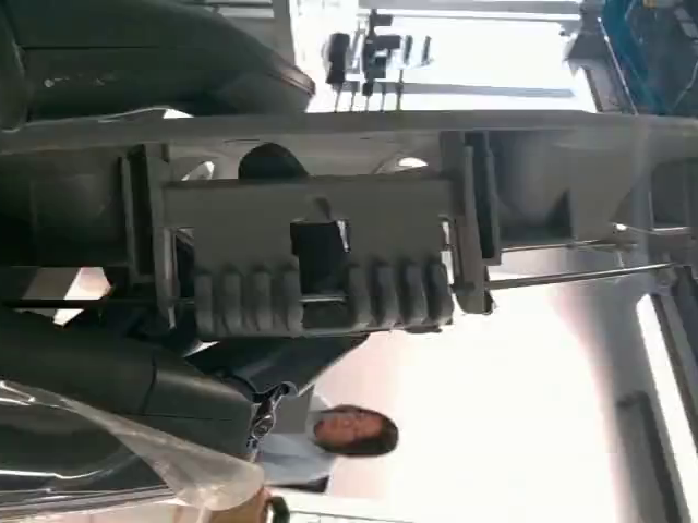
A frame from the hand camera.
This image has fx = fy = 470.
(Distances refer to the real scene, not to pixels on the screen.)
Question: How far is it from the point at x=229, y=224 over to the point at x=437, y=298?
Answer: approximately 3.8 centimeters

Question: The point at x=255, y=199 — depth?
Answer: approximately 7.8 centimeters

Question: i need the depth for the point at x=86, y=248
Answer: approximately 8.3 centimeters

